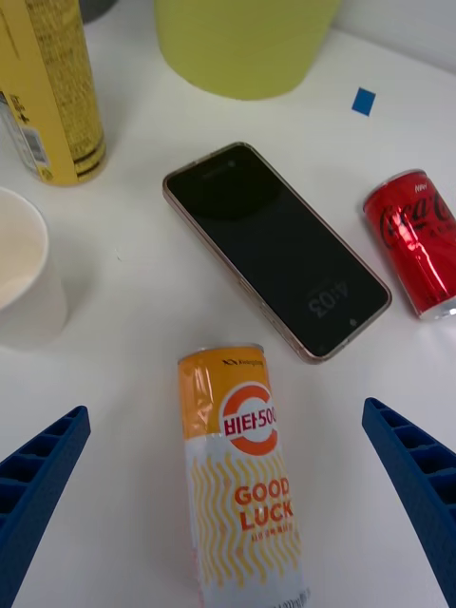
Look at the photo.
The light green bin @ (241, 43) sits 30.3cm from the camera.
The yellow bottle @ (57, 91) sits 21.4cm from the camera.
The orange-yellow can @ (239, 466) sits 17.6cm from the camera.
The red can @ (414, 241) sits 26.3cm from the camera.
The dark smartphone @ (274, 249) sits 24.4cm from the camera.
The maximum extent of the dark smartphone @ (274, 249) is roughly 16.1cm.
